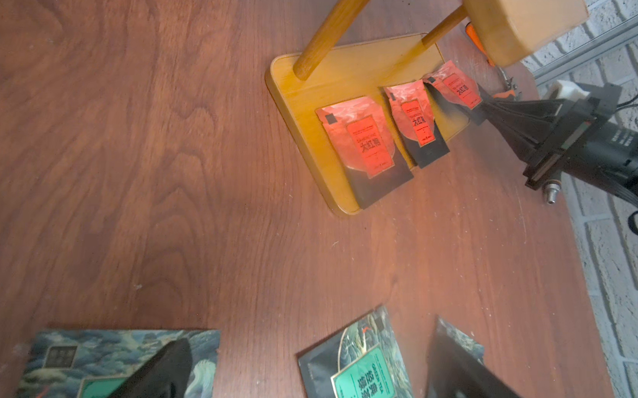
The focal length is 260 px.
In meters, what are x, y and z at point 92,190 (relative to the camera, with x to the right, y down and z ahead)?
(-0.121, -0.004, 0.134)

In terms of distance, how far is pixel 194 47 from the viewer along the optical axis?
0.604ft

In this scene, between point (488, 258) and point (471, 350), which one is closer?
point (471, 350)

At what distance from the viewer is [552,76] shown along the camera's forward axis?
0.674m

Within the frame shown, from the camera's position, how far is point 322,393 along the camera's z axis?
0.569 ft

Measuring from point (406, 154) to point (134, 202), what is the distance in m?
0.244

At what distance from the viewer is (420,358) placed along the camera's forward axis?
23.4cm

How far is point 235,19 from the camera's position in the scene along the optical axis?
0.209 metres

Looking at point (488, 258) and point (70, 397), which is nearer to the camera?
point (70, 397)

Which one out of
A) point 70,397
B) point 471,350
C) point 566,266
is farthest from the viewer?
point 566,266

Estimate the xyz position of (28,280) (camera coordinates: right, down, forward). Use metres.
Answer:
(-0.134, 0.035, 0.114)

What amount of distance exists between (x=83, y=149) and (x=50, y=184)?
0.074 ft

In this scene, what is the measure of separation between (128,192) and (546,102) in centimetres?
42.2

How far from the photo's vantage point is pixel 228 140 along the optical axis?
182 mm

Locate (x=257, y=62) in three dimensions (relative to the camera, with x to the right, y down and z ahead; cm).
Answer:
(-5.1, -10.6, 21.1)

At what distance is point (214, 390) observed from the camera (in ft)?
0.464

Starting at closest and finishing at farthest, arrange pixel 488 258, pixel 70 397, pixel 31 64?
pixel 70 397 → pixel 31 64 → pixel 488 258

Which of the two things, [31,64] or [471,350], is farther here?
[471,350]

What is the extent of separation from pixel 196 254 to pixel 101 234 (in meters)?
0.048

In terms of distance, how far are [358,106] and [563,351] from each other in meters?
0.484

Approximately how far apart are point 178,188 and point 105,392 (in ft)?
0.329

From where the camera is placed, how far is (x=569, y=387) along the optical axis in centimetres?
38.7

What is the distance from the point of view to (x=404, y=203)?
0.898 ft
